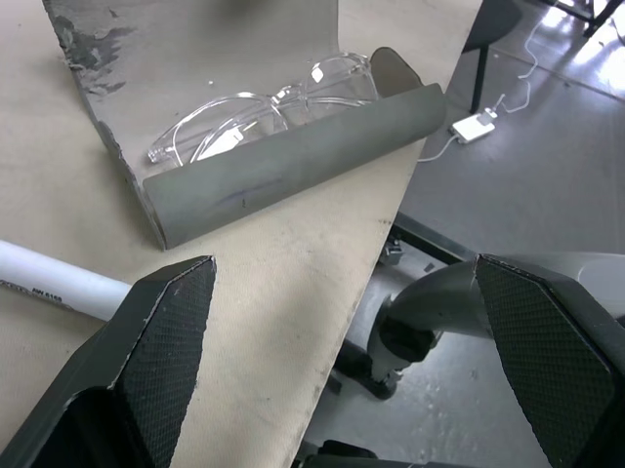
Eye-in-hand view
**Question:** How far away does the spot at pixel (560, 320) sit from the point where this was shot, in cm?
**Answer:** 6.9 centimetres

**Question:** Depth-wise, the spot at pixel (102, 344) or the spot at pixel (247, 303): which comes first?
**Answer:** the spot at pixel (102, 344)

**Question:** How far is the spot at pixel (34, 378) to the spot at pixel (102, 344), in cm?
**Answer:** 8.1 centimetres

